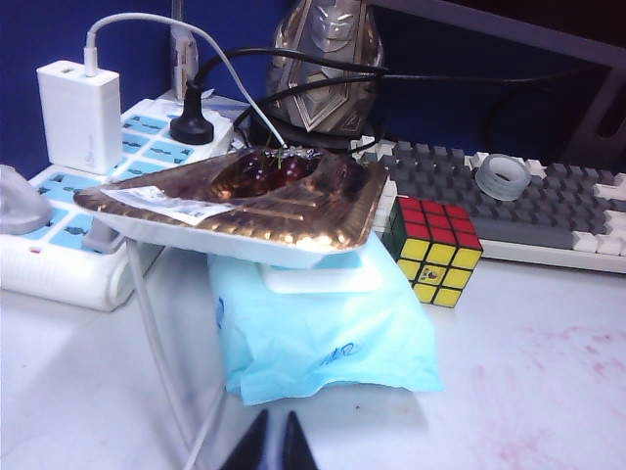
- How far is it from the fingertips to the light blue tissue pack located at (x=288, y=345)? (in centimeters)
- approximately 12.5 cm
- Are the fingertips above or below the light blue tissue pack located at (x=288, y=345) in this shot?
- below
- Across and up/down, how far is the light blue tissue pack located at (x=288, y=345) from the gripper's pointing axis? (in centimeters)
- left by 0.8 cm / down by 7.4 cm
